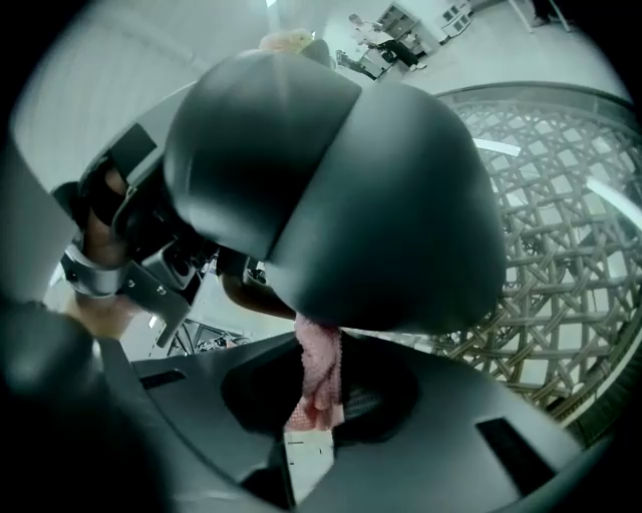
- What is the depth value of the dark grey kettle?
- Can't see any dark grey kettle
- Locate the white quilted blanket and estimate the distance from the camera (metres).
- Not in this picture
- Please determine how far apart the spot at pixel (315, 379) and the pink cloth at (319, 366) are.
- 0.01 meters
